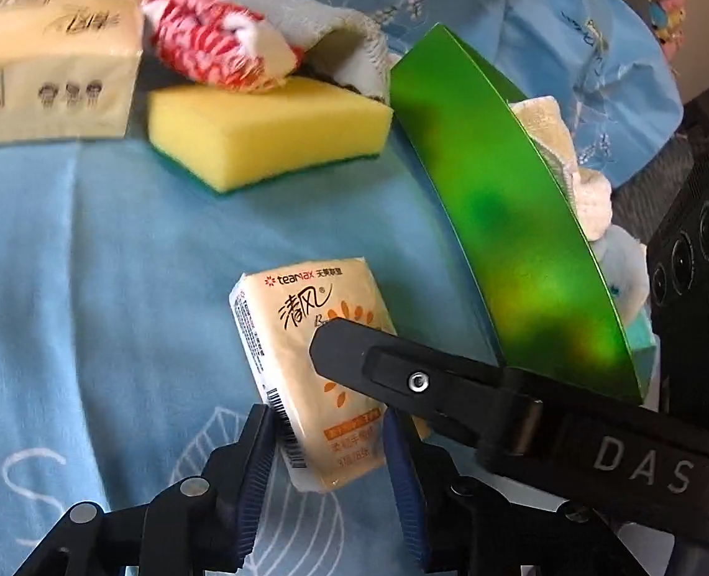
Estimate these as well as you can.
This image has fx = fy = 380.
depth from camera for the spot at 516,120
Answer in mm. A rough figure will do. 190 mm
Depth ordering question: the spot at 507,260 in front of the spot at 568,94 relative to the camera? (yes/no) yes
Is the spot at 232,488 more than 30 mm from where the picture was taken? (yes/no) yes
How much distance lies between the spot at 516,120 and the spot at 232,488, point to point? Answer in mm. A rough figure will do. 218 mm
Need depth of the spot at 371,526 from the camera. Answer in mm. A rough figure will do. 123 mm
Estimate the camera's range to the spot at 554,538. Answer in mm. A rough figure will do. 59 mm
